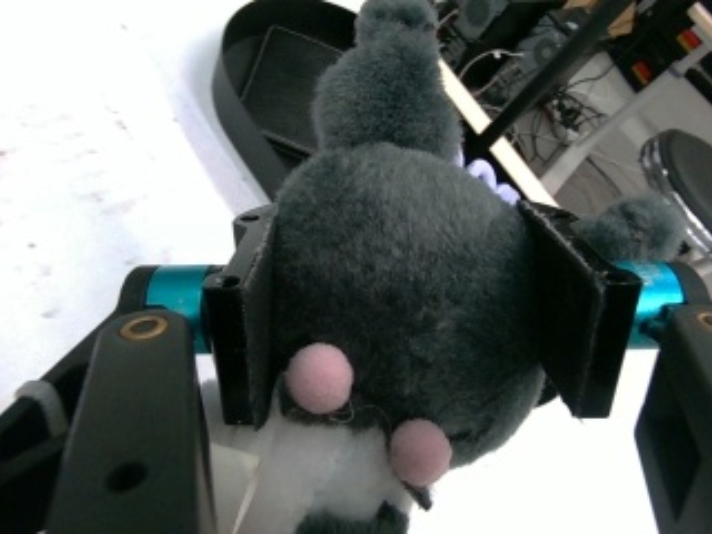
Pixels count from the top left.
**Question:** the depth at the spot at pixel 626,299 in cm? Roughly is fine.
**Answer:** 8 centimetres

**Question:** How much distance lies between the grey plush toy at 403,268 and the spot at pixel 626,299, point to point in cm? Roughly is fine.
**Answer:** 4 centimetres

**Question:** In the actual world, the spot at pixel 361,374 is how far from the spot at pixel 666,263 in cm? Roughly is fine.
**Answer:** 6 centimetres

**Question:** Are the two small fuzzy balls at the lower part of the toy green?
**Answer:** No, they are pink.

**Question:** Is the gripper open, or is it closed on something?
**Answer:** Closed on a plush toy

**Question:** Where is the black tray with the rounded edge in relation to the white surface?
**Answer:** The black tray is on the white surface.

